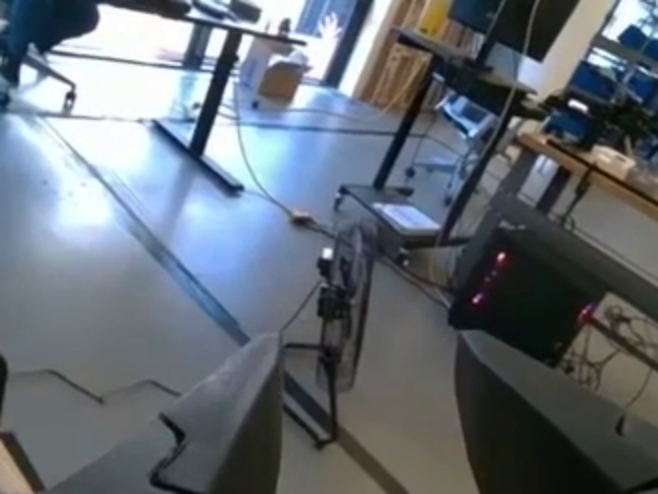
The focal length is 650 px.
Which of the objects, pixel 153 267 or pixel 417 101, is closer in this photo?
pixel 153 267

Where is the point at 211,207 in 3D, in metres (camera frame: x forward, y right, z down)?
(3.003, -0.549, -0.186)

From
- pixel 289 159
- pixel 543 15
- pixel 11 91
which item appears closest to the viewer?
pixel 543 15

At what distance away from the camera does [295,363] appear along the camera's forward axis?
2197 millimetres

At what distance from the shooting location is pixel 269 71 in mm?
4873

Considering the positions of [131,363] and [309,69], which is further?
[309,69]

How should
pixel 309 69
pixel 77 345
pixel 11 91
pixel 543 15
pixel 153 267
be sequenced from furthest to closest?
1. pixel 309 69
2. pixel 11 91
3. pixel 543 15
4. pixel 153 267
5. pixel 77 345

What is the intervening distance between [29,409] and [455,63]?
2.28 meters

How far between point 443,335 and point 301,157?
5.664 feet

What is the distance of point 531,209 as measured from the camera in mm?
2890

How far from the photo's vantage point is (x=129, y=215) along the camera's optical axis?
2.65 metres

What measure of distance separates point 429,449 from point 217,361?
0.74m

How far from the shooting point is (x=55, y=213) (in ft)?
8.00

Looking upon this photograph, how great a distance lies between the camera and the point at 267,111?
15.352 ft

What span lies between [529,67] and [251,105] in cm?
222.6

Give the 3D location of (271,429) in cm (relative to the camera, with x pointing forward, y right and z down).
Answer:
(8.9, -0.8, 2.5)

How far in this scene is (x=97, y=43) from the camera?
410.1 cm

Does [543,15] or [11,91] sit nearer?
[543,15]

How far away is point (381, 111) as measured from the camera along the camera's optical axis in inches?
237.74

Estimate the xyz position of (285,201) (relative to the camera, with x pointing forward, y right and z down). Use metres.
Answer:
(3.394, -0.231, -0.241)

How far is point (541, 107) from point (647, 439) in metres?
3.30

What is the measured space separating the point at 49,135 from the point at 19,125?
5.42 inches

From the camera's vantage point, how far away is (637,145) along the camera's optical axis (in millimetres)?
3080
